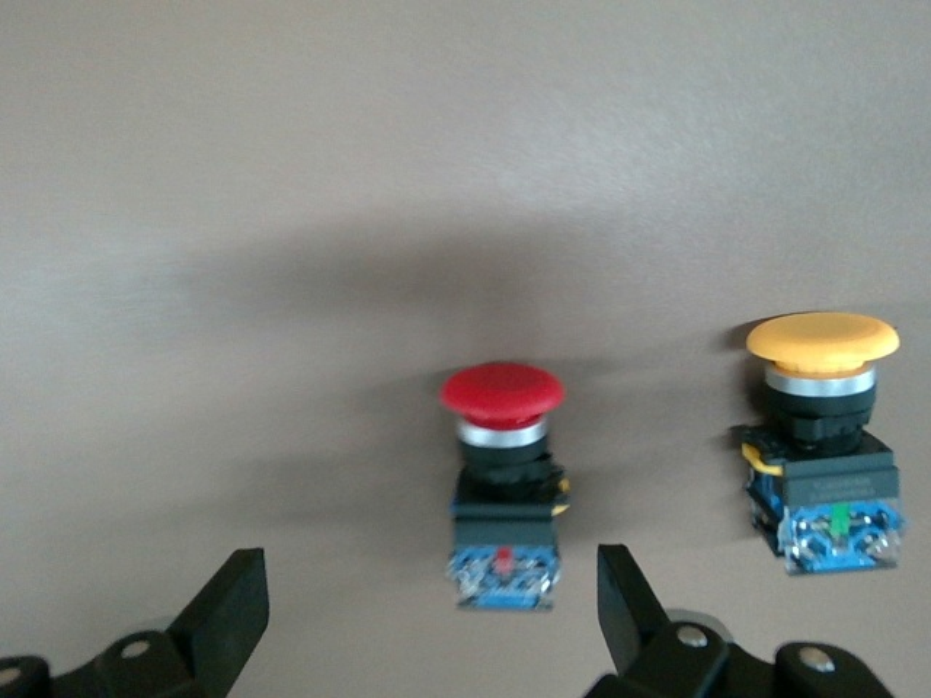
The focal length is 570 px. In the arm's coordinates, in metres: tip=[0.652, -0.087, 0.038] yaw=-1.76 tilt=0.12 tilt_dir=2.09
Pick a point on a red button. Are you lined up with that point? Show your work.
Red button: pixel (504, 480)
Spot straight below the gripper: (449, 491)
Error right in the picture ≈ 0.020 m
Error up in the picture ≈ 0.016 m
Picture right, in the arm's axes = (cos(yaw), sin(yaw)) = (cos(-1.76), sin(-1.76)) = (-0.188, -0.982)
Picture up, in the arm's axes = (-sin(yaw), cos(yaw)) = (0.982, -0.188)
Move = error right × picture right + error up × picture up = 0.020 × (-0.188, -0.982) + 0.016 × (0.982, -0.188) = (0.012, -0.023) m
New position = tip + move = (0.652, -0.087) + (0.012, -0.023) = (0.664, -0.110) m
Length of the move = √(0.012² + (-0.023)²) = 0.026 m
Lined up (within 0.02 m)? 0.026 ≥ 0.02, so no
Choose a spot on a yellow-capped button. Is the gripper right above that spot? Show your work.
Yellow-capped button: pixel (822, 436)
Spot straight below the gripper: (449, 491)
Error right in the picture ≈ 0.114 m
Error up in the picture ≈ 0.033 m
Picture right, in the arm's axes = (cos(yaw), sin(yaw)) = (cos(-1.76), sin(-1.76)) = (-0.188, -0.982)
Picture up, in the arm's axes = (-sin(yaw), cos(yaw)) = (0.982, -0.188)
Move = error right × picture right + error up × picture up = 0.114 × (-0.188, -0.982) + 0.033 × (0.982, -0.188) = (0.011, -0.118) m
New position = tip + move = (0.652, -0.087) + (0.011, -0.118) = (0.663, -0.205) m
Length of the move = √(0.011² + (-0.118)²) = 0.119 m
Lined up (within 0.02 m)? 0.119 ≥ 0.02, so no
